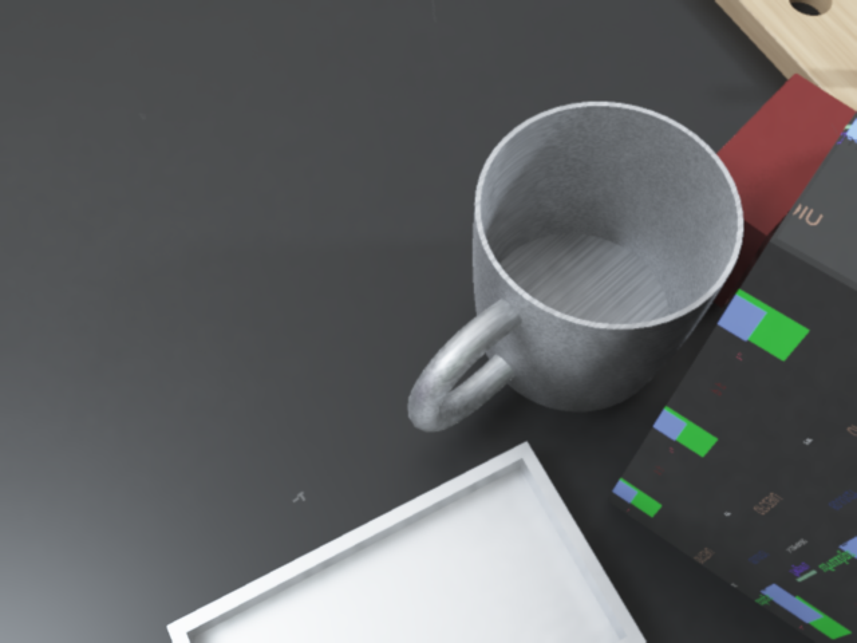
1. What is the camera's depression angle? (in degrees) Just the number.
64
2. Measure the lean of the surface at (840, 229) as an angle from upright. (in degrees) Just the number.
90
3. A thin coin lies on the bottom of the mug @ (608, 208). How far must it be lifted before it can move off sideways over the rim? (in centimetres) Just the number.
7.1
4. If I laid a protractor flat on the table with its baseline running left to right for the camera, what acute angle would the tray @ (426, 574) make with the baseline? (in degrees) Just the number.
28
